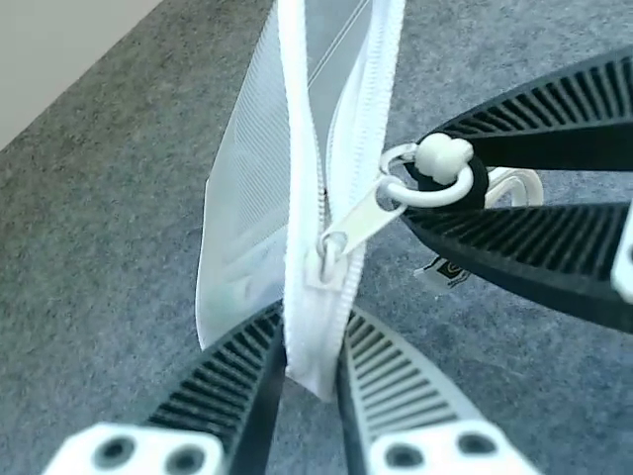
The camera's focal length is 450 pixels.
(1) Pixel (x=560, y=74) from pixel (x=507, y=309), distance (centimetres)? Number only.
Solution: 14
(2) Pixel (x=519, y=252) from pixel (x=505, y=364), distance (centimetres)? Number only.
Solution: 13
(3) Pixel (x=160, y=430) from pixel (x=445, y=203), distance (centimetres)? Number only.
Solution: 9
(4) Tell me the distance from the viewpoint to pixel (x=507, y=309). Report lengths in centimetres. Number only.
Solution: 23
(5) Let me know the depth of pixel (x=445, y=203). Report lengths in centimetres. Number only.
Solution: 13
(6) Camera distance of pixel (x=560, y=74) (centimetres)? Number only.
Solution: 12
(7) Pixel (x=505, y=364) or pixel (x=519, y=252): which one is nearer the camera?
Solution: pixel (x=519, y=252)
